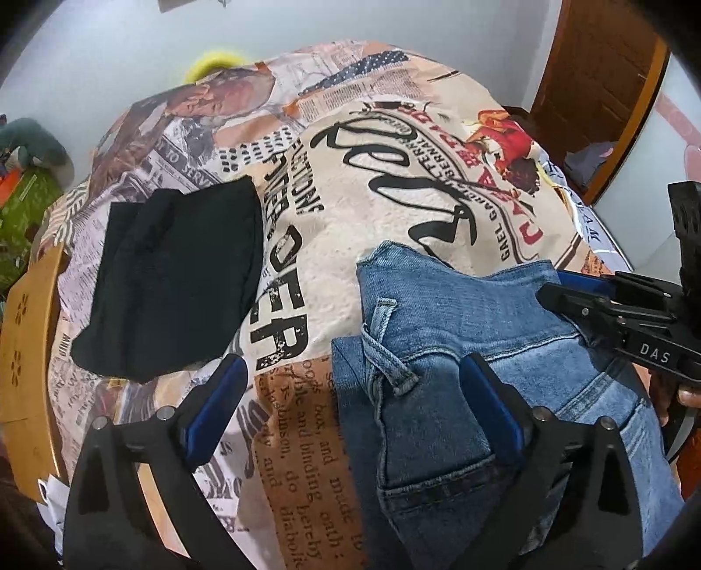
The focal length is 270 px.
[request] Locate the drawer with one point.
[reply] Not in frame.
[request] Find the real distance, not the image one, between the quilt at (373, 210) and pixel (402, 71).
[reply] 13.4 in.
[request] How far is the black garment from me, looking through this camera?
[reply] 9.6 in.
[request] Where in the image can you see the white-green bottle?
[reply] Not in frame.
